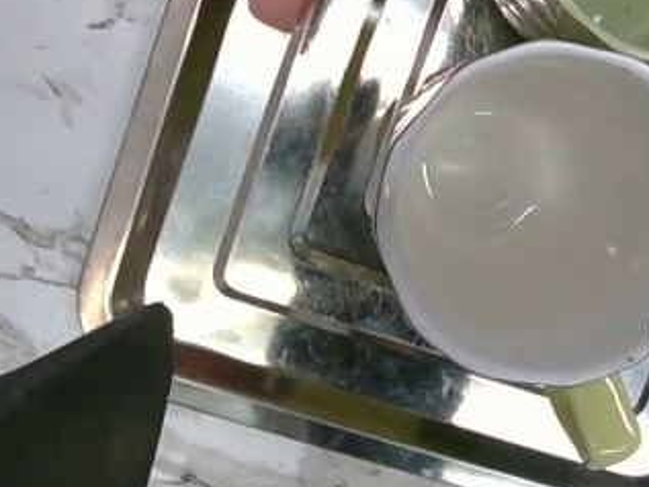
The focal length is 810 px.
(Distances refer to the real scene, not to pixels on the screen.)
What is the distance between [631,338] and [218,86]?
17.1cm

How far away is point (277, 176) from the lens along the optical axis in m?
0.30

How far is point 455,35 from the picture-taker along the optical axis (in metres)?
0.29

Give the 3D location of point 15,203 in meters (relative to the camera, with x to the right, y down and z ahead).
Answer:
(-0.108, -0.014, 0.303)

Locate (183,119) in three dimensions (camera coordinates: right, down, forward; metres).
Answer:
(-0.048, -0.043, 0.291)

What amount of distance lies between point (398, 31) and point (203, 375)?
0.473 ft

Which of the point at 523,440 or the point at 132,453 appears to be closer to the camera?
the point at 132,453

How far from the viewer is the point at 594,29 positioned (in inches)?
7.79

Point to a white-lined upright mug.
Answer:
[551, 215]

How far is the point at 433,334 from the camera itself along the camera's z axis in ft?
0.61

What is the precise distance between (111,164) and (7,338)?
7.5cm

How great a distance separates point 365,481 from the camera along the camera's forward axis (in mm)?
318

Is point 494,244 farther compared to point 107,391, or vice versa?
point 494,244

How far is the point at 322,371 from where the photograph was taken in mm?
310

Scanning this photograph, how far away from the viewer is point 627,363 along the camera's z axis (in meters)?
0.19

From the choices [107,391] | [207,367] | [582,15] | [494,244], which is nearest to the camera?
[107,391]

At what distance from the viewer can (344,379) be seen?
31.0cm

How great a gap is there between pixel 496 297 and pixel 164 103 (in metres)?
0.14

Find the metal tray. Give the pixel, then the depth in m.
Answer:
(400, 420), 0.312 m
